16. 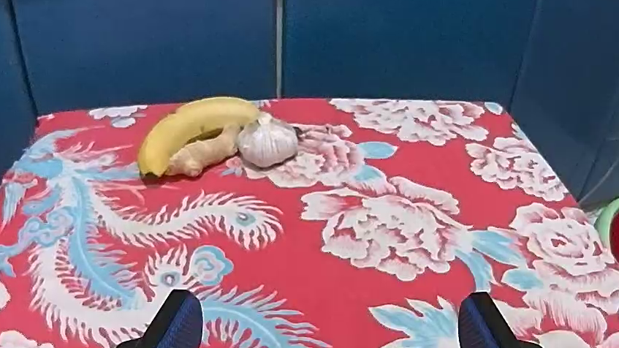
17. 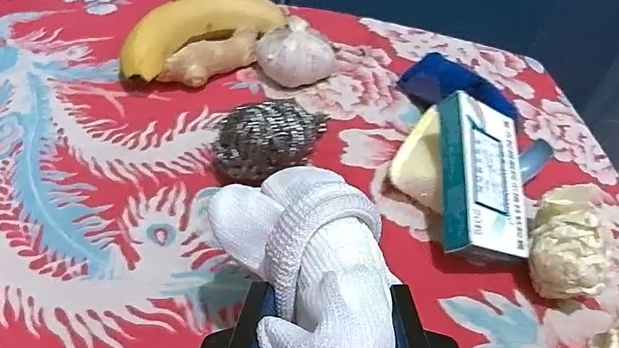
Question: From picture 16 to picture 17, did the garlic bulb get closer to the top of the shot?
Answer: yes

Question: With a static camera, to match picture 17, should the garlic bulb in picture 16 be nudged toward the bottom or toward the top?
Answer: toward the top

